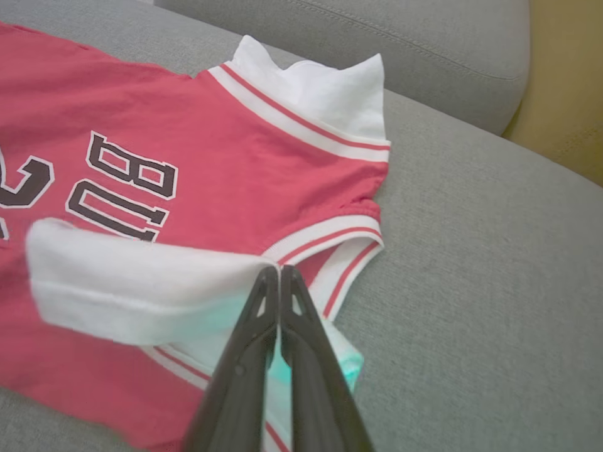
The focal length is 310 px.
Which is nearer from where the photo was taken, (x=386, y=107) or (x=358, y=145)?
(x=358, y=145)

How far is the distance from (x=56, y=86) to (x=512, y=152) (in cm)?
39.2

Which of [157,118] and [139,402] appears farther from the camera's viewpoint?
[157,118]

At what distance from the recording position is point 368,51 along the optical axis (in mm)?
447

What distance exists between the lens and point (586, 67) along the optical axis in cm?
40.5

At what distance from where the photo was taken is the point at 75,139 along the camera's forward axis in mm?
204

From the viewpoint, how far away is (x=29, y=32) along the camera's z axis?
23.7 cm

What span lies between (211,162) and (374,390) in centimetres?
17.8

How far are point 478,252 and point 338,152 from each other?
127mm

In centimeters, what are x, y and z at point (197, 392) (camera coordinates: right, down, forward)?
(-5.2, 8.4, 14.6)

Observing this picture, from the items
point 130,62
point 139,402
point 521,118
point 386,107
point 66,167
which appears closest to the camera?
point 139,402

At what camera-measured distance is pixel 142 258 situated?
0.11 m

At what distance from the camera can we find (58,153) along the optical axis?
0.20m

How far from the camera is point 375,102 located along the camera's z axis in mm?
252

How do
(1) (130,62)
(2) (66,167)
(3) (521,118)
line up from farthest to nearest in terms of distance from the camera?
(3) (521,118), (1) (130,62), (2) (66,167)

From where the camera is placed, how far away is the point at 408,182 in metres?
0.25

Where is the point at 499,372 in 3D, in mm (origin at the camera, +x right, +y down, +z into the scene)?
(126, 93, 198)

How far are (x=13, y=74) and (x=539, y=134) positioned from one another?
0.59m

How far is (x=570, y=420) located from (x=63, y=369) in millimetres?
304

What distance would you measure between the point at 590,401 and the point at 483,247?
12.2cm

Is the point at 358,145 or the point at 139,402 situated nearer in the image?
the point at 139,402

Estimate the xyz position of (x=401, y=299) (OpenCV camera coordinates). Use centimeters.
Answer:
(6.4, 4.8, 20.4)

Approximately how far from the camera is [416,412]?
17.5 cm
